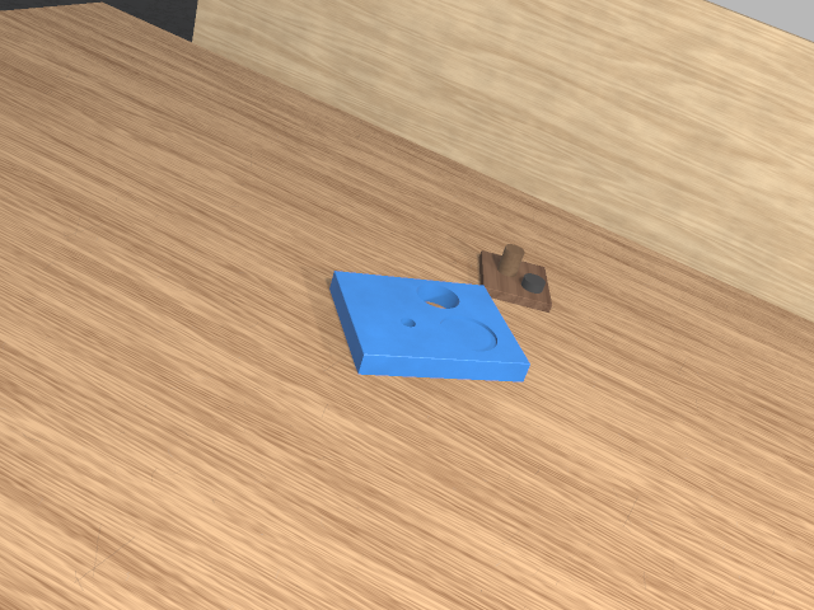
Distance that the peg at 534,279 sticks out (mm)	10
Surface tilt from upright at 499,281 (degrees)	89
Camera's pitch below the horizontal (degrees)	30
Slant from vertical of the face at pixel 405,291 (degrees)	90
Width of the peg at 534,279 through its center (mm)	24
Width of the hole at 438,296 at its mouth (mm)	42
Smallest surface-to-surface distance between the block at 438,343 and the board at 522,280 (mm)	16
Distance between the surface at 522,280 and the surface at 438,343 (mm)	202
